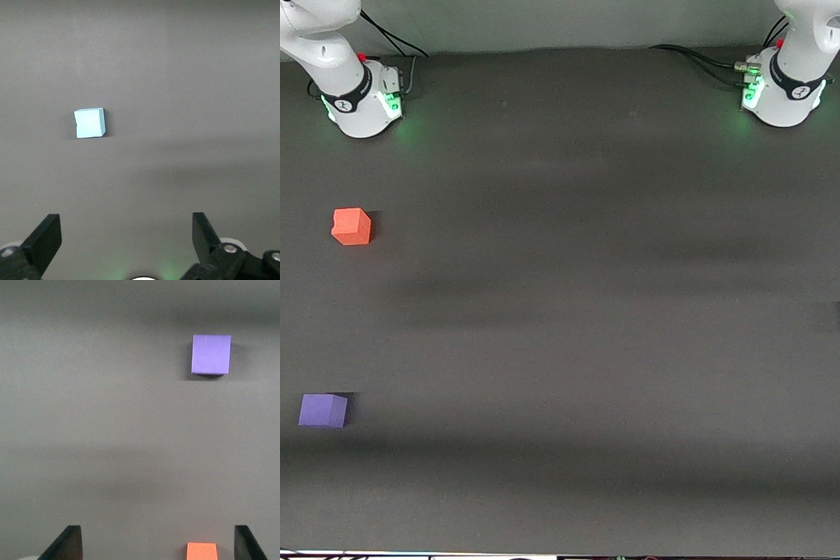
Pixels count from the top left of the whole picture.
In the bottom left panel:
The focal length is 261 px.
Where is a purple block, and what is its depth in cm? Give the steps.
Pixel: (212, 355)
Edges: (210, 374), (212, 334)
Apparent span = √((212 − 210)² + (374 − 334)²) = 40 px
Actual span ≈ 6.3 cm
Distance from the camera = focal length × actual span ÷ apparent span = 261 × 6.3 ÷ 40 = 41.1 cm
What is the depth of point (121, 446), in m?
0.533
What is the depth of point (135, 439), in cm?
52.7
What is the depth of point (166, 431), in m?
0.518
